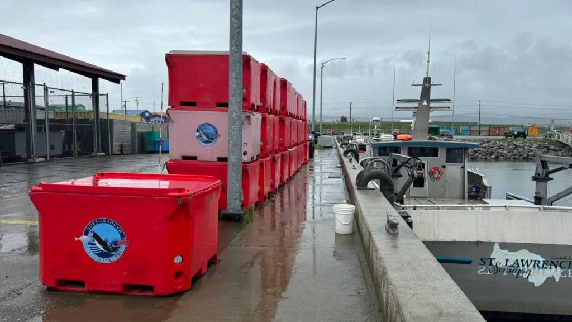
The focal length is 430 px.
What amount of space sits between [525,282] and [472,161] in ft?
189

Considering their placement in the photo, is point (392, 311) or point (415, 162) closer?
point (392, 311)

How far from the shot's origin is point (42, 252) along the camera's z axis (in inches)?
179

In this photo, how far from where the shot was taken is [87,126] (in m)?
24.2

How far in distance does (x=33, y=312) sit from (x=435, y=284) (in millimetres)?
3689

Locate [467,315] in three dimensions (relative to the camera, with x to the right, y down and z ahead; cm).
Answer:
(125, 107, 300)

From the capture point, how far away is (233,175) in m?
7.61

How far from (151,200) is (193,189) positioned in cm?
49

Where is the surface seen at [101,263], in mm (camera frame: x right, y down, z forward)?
(-1891, 1047, 4465)

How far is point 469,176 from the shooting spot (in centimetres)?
1914

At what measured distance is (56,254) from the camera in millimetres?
4516

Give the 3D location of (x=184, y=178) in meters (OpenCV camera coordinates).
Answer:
(-1.25, 0.22, 5.37)

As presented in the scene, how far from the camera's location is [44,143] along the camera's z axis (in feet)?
67.7

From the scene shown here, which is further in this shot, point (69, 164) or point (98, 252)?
point (69, 164)

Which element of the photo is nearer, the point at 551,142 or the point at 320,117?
the point at 320,117

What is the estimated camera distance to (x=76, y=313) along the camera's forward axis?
4094 mm

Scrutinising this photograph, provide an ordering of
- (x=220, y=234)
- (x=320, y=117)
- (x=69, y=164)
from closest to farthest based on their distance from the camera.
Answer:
(x=220, y=234) < (x=69, y=164) < (x=320, y=117)

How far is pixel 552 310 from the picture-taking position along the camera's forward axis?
9812mm

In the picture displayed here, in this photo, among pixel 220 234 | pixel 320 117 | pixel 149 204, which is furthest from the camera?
pixel 320 117

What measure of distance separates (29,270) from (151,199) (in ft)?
7.42

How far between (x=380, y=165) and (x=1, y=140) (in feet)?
51.1

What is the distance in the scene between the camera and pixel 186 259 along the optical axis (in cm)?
453

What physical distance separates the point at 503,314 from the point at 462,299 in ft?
25.1
